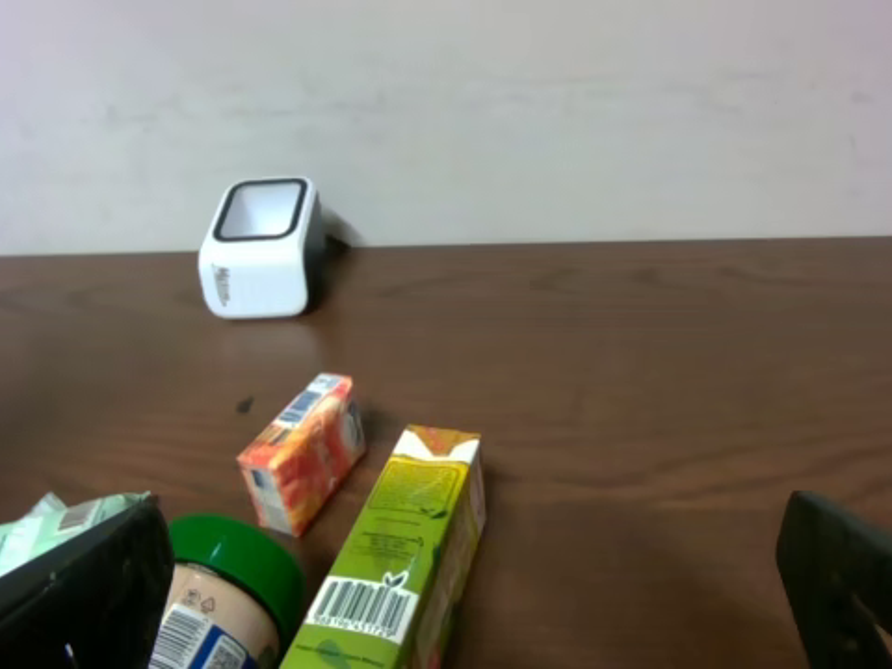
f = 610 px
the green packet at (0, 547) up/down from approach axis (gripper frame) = down by 13.4cm
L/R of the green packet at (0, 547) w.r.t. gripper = left
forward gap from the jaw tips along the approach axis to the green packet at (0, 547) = 13.6cm
